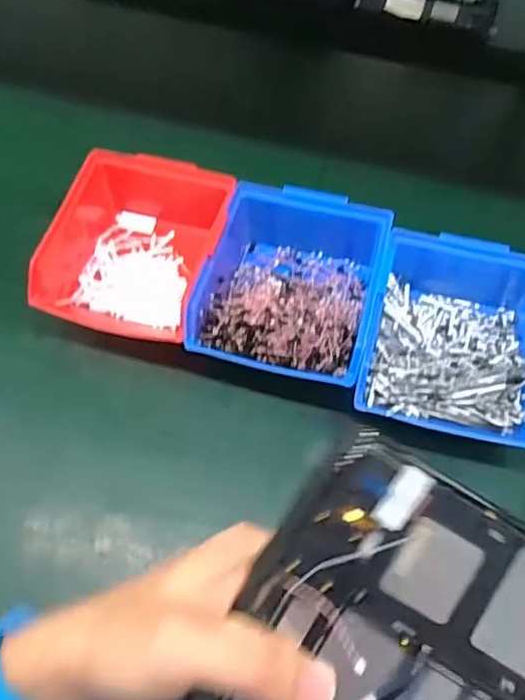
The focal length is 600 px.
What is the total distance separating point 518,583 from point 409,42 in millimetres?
655

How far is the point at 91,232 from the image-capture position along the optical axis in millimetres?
512

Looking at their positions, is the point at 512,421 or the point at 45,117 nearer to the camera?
the point at 512,421

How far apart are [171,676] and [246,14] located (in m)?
0.760

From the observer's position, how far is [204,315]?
1.392 ft

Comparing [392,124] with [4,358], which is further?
[392,124]

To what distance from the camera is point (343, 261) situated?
1.606 feet

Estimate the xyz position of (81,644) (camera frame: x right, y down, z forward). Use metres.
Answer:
(-0.072, 0.117, 0.241)

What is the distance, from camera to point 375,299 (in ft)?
1.327

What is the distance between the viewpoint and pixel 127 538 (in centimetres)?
39.4

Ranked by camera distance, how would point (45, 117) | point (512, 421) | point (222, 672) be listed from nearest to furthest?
point (222, 672)
point (512, 421)
point (45, 117)

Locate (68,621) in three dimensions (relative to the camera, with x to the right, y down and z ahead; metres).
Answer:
(-0.080, 0.113, 0.252)

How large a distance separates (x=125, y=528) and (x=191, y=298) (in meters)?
0.158

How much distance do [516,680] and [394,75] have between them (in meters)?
0.684

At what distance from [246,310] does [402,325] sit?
12.0 cm

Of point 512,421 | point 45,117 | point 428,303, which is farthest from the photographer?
point 45,117

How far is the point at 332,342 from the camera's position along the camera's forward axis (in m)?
0.429

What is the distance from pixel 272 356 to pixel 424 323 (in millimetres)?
128

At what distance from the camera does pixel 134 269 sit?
487 mm

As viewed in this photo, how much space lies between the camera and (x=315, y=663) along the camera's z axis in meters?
0.222

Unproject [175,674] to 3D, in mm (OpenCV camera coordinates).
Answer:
(-31, 115, 213)

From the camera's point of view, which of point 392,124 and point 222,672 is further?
point 392,124

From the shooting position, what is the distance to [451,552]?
22.4 centimetres
